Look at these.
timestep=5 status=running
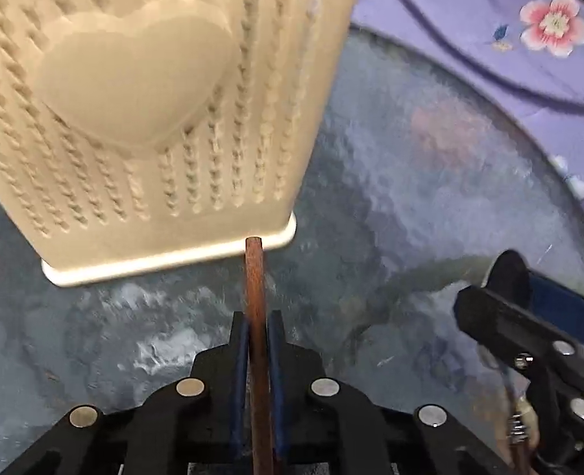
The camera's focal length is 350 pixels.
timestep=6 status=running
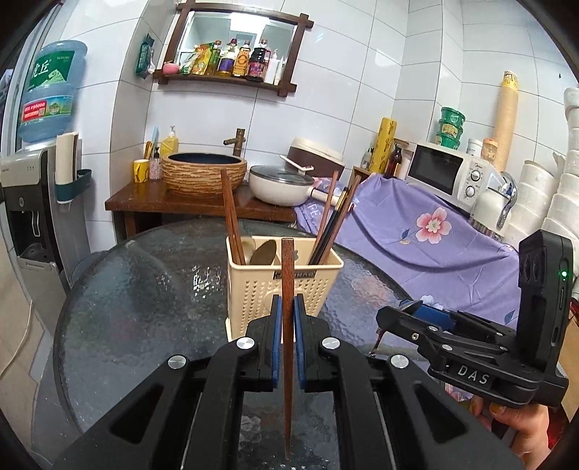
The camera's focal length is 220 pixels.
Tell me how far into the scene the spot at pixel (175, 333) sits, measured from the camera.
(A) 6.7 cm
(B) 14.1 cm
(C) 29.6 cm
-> C
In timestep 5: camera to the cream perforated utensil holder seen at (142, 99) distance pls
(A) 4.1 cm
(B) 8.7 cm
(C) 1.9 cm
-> B
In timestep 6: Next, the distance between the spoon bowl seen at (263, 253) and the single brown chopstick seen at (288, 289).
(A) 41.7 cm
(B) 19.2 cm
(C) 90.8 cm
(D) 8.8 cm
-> B
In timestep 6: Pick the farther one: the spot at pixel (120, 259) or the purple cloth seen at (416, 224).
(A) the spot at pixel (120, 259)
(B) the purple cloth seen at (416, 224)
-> B
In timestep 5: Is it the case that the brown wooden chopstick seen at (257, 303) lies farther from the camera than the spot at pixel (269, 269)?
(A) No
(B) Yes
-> A
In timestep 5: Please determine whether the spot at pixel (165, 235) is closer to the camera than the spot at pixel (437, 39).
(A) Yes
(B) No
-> A
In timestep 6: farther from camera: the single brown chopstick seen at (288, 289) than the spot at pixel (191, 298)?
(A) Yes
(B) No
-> B
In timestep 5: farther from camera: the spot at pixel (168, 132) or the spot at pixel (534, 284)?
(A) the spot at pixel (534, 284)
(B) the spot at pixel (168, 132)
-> A
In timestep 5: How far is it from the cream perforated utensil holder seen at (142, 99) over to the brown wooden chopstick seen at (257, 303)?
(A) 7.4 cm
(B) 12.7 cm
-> A
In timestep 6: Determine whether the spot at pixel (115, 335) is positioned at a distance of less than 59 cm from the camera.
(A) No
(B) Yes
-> B
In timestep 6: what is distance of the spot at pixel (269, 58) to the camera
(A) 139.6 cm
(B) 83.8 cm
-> B
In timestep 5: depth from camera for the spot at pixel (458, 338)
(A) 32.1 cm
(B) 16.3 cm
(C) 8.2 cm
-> B
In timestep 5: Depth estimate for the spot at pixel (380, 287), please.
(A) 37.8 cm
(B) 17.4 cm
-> B
